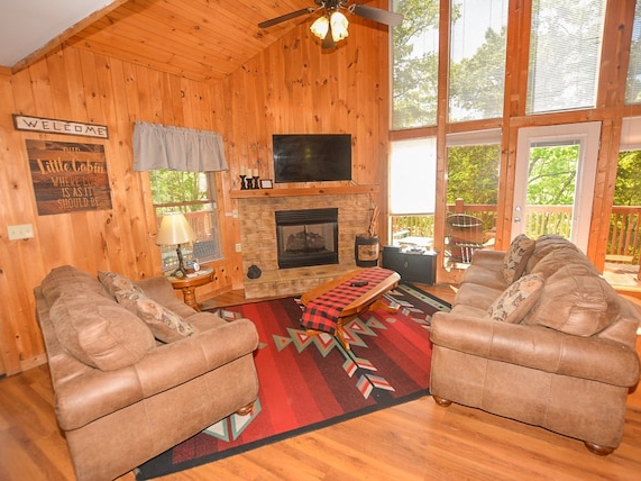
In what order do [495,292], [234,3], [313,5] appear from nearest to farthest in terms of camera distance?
1. [495,292]
2. [234,3]
3. [313,5]

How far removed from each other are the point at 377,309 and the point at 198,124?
3306mm

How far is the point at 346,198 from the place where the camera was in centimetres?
491

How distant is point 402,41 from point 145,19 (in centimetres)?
349

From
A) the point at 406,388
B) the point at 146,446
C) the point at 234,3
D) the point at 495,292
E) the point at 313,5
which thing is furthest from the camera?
the point at 313,5

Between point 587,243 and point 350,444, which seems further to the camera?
point 587,243

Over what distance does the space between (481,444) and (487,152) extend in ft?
12.0

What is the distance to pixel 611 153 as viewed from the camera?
351cm

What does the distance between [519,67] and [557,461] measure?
4172mm

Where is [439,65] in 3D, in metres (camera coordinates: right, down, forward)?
(1.67, -2.43, 4.28)

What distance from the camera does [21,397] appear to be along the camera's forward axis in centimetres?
245

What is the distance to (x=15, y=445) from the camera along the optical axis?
6.46 ft

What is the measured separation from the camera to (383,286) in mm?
3292

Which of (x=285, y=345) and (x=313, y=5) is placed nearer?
(x=285, y=345)

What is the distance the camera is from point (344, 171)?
4.89 metres

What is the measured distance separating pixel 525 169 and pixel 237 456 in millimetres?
4354

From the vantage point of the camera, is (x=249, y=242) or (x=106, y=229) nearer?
(x=106, y=229)

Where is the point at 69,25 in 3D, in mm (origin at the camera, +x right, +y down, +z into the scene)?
(-1536, -1316, 1940)

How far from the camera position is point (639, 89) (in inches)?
132

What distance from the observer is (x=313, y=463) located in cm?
174

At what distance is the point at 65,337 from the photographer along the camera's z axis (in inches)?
61.5

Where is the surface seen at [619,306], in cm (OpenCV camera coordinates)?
(165, 36, 167)

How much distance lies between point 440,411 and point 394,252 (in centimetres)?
282
